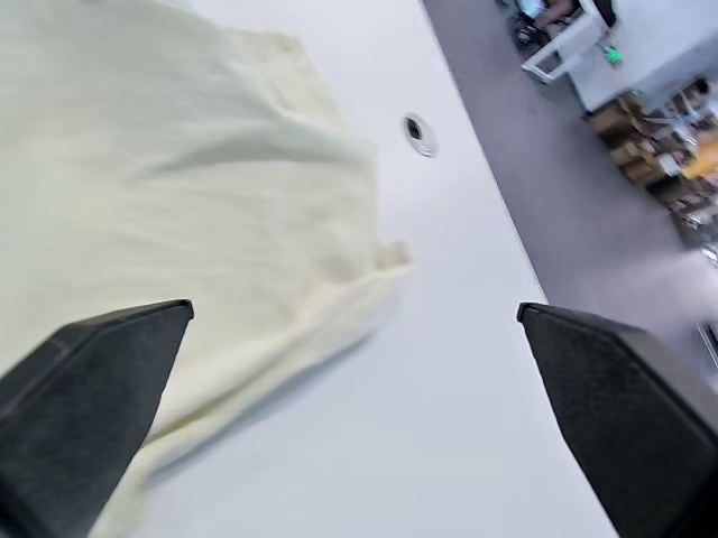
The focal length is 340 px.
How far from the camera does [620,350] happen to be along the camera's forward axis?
0.201 feet

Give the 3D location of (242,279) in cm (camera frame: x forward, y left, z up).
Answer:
(20.9, 7.1, 0.5)

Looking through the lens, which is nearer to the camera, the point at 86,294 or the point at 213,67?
the point at 86,294

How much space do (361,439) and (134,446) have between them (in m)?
0.17

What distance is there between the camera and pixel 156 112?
215 mm

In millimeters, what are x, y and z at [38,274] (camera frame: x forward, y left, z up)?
(152, 144, 6)

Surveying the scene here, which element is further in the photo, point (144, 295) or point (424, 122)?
point (424, 122)

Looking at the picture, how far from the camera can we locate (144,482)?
0.15 metres

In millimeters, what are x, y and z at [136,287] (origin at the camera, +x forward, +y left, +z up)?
(174, 113, 0)

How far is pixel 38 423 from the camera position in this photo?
0.05 metres

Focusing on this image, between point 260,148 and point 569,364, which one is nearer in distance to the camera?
point 569,364

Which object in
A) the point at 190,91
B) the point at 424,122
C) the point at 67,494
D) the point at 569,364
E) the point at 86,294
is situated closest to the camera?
the point at 67,494

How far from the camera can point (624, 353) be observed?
6.0 cm

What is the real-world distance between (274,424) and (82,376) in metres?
0.14

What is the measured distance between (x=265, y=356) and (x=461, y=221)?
0.28 m

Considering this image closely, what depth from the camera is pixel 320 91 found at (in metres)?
0.32

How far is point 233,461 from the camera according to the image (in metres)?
0.17

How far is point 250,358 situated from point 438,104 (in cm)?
42.0

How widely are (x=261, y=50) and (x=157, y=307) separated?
0.971ft

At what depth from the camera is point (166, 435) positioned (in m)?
0.16

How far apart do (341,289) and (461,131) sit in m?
0.34

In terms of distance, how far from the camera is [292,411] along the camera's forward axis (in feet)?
0.65

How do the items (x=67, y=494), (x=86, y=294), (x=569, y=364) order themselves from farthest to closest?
(x=86, y=294), (x=569, y=364), (x=67, y=494)
